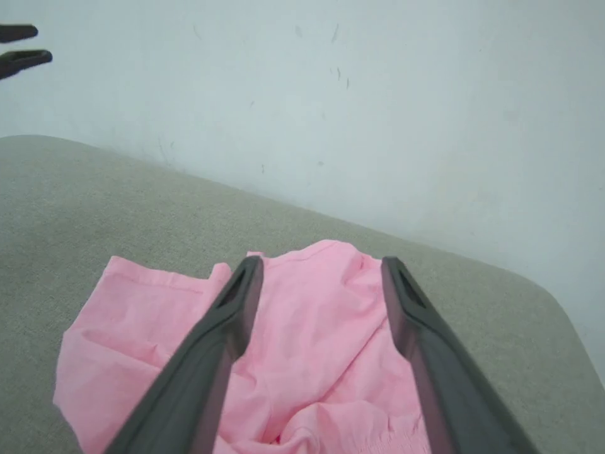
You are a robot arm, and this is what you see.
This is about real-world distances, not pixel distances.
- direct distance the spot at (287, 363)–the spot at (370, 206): 42 centimeters
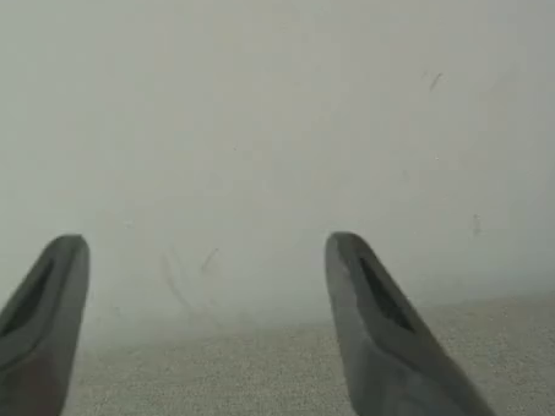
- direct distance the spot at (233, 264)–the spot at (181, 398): 18 centimeters
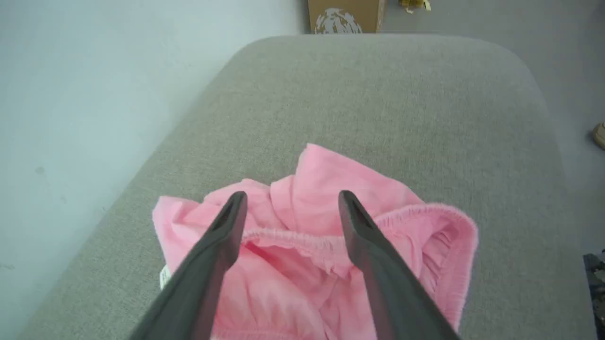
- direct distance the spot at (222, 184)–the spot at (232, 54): 41 centimeters
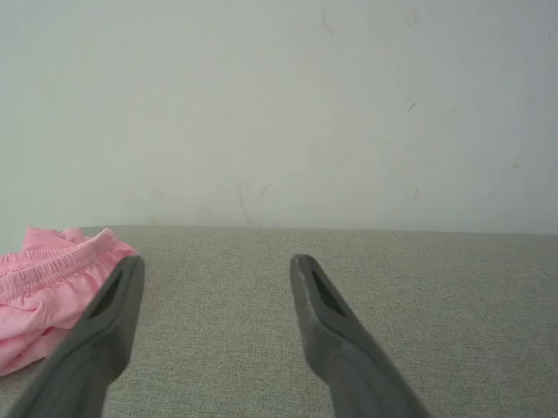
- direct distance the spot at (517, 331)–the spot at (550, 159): 36 centimeters
